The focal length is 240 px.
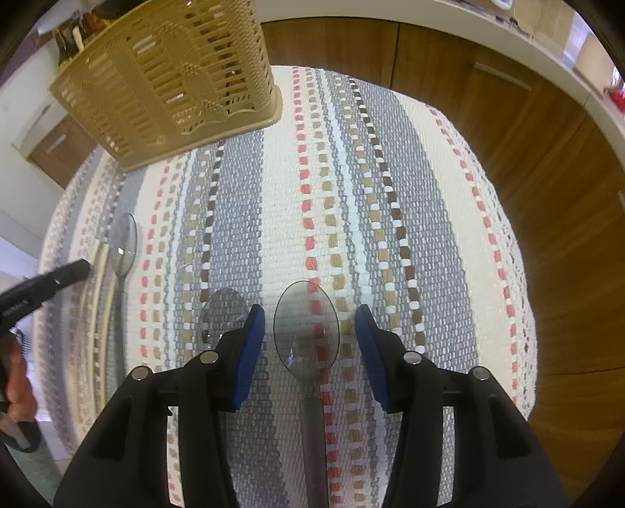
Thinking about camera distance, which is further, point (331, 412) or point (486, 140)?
point (486, 140)

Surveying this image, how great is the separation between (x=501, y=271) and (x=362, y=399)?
0.390 feet

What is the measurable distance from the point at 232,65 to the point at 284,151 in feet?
0.258

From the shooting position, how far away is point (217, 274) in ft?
0.466

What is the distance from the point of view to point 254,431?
0.109 m

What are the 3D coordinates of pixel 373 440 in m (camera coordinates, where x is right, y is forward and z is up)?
(0.034, 0.101, -0.103)

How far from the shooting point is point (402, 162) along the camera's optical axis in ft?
0.512

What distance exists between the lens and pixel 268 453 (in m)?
0.103

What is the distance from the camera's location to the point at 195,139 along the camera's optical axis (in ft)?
0.578

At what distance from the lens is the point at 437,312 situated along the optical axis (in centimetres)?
12.1

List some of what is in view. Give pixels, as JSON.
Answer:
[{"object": "clear spoon", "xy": [307, 328]}, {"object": "white countertop", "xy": [508, 40]}]

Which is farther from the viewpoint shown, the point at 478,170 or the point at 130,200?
the point at 130,200

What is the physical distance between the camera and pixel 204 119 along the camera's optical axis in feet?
0.526

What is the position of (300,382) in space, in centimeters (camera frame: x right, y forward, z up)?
(-0.6, 11.7, -6.9)

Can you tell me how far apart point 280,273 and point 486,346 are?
0.443 ft

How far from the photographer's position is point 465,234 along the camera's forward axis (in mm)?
134

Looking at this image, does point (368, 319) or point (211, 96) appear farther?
point (211, 96)

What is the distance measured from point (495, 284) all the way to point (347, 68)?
34.6 cm
